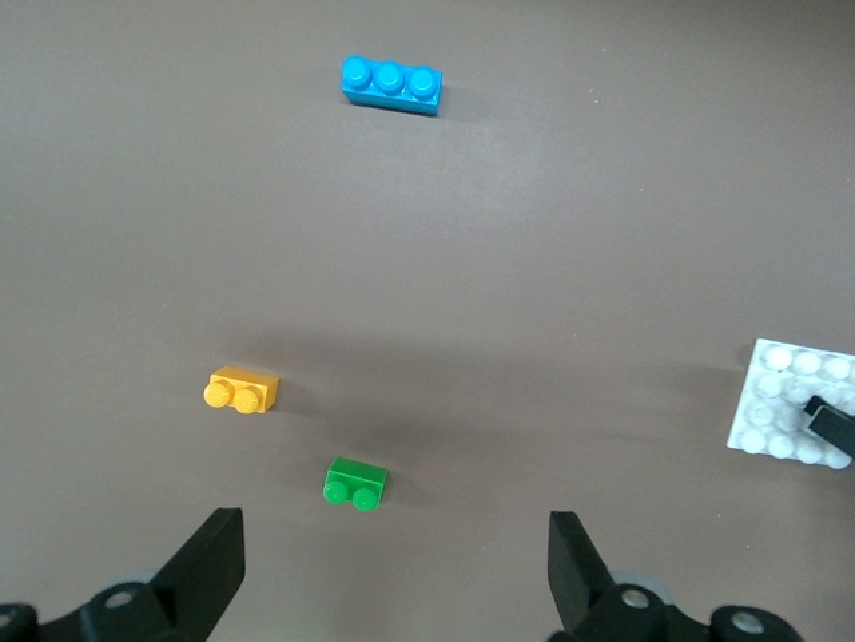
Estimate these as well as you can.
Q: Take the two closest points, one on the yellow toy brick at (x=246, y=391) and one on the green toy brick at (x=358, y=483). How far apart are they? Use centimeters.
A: 9.3
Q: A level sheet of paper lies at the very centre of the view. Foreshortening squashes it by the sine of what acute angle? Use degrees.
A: 81
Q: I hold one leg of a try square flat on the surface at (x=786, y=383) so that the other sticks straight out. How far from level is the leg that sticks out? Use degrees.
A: 86
